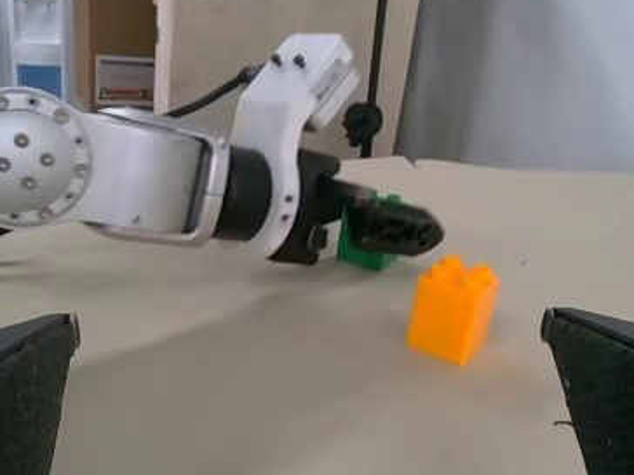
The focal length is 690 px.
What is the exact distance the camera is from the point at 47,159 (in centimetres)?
28.0

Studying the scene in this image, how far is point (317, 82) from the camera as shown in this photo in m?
0.351

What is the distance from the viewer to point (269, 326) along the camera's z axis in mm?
340

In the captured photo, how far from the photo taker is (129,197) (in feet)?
1.005

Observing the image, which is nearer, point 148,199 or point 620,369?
point 620,369

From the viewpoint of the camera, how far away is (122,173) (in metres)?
0.301

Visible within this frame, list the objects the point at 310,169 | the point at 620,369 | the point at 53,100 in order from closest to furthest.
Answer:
the point at 620,369 → the point at 53,100 → the point at 310,169

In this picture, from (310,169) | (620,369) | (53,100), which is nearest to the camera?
(620,369)

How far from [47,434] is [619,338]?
2.93 inches

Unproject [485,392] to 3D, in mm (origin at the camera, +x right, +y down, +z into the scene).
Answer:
(75, 69, 306)

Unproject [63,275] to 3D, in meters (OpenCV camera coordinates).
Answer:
(-0.139, 0.021, 0.368)

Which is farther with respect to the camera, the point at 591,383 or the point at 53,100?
the point at 53,100

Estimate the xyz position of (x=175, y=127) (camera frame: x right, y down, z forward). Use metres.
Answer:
(-0.066, -0.051, 0.317)

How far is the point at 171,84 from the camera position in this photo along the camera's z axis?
1.183 meters

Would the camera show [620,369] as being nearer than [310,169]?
Yes

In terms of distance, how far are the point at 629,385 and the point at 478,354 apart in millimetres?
263

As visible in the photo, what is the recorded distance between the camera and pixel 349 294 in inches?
15.22

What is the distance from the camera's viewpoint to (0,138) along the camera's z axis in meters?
0.269

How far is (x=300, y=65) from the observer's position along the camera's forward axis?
356mm

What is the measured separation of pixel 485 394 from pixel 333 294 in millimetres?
110

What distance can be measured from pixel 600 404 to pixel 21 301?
306mm

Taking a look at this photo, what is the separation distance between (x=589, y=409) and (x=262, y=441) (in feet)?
0.582
